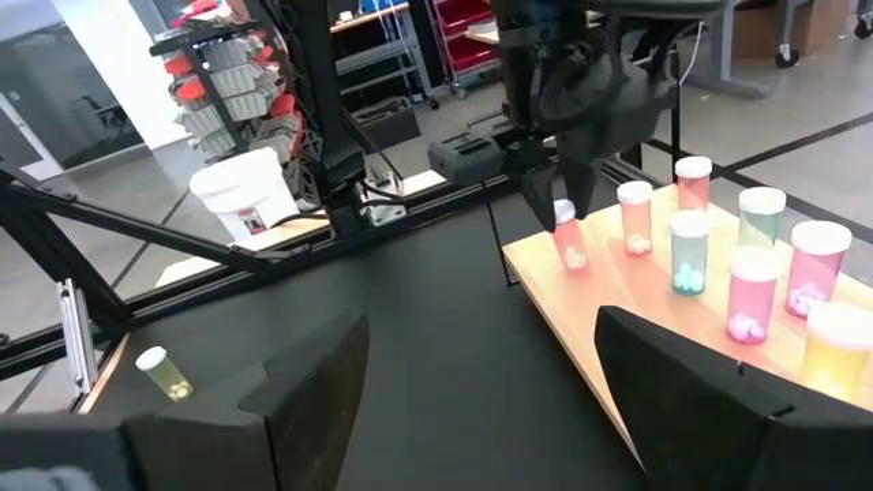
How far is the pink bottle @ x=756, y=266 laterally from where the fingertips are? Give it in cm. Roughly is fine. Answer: 18 centimeters right
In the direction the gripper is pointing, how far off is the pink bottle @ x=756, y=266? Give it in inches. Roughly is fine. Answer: 6 inches
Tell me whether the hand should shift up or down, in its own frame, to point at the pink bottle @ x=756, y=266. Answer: down
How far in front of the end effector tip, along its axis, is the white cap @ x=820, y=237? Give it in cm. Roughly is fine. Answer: 15 centimeters
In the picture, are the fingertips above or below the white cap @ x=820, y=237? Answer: below
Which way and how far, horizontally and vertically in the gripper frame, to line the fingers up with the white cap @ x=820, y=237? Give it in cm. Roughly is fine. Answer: 22 centimeters right, 3 centimeters down
